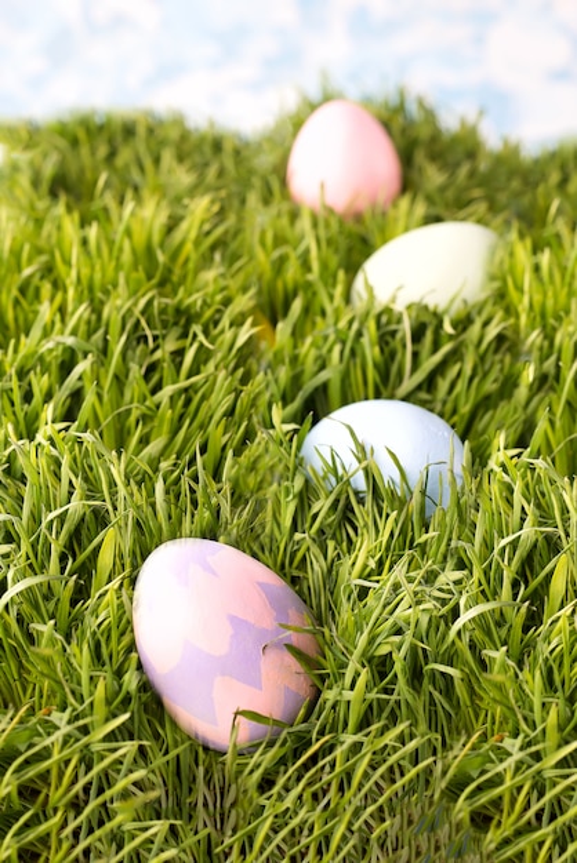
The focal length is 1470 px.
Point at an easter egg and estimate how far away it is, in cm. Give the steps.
Location: (220, 641)
Opposite edges: (167, 542), (272, 735)
Size in the image = sqrt((272 - 167)**2 + (735 - 542)**2) = 220 px
Physical size ~ 5.8 cm
Depth = focal length * physical size / size in the image = 1470 * 5.8 / 220 = 38.8 cm
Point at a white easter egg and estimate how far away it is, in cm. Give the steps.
Location: (387, 443)
Opposite edges: (308, 433), (461, 459)
Size in the image = sqrt((461 - 308)**2 + (459 - 433)**2) = 155 px
Physical size ~ 4.7 cm
Depth = focal length * physical size / size in the image = 1470 * 4.7 / 155 = 44.6 cm
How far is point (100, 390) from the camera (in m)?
0.478
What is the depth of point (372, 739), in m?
0.380
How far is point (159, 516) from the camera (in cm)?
41.4
